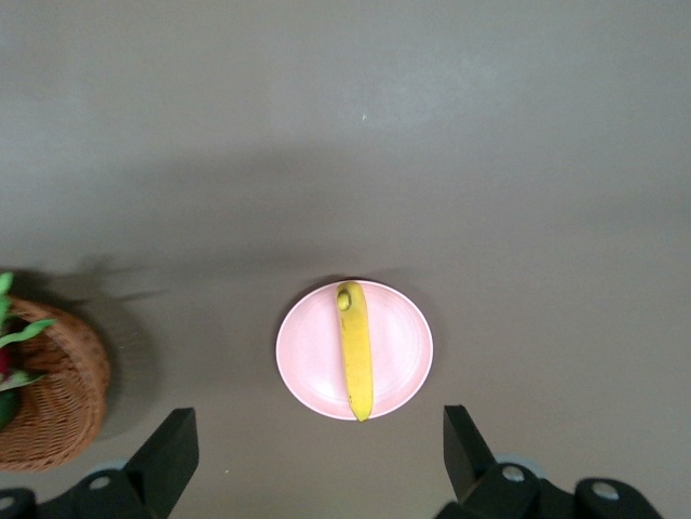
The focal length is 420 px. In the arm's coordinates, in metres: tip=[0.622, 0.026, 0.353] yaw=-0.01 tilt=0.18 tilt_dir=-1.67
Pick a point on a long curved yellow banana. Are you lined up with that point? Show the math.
Long curved yellow banana: pixel (351, 302)
Going straight down, the gripper lands at: (340, 225)
Error right in the image ≈ 0.013 m
Error up in the image ≈ -0.083 m
Image right, in the arm's axes = (cos(yaw), sin(yaw)) = (cos(-0.01), sin(-0.01)) = (1.000, -0.010)
Image up, in the arm's axes = (-sin(yaw), cos(yaw)) = (0.010, 1.000)
Move = error right × image right + error up × image up = 0.013 × (1.000, -0.010) + (-0.083) × (0.010, 1.000) = (0.012, -0.083) m
New position = tip + move = (0.622, 0.026) + (0.012, -0.083) = (0.634, -0.057) m
Distance to move = √(0.012² + (-0.083)²) = 0.084 m
Lined up (within 0.02 m)? 0.084 ≥ 0.02, so no
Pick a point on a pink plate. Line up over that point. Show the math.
Pink plate: pixel (308, 345)
Going straight down, the gripper lands at: (340, 225)
Error right in the image ≈ -0.043 m
Error up in the image ≈ -0.156 m
Image right, in the arm's axes = (cos(yaw), sin(yaw)) = (cos(-0.01), sin(-0.01)) = (1.000, -0.010)
Image up, in the arm's axes = (-sin(yaw), cos(yaw)) = (0.010, 1.000)
Move = error right × image right + error up × image up = -0.043 × (1.000, -0.010) + (-0.156) × (0.010, 1.000) = (-0.045, -0.156) m
New position = tip + move = (0.622, 0.026) + (-0.045, -0.156) = (0.577, -0.130) m
Distance to move = √((-0.045)² + (-0.156)²) = 0.162 m
Lined up to begin with (within 0.02 m)? 0.162 ≥ 0.02, so no
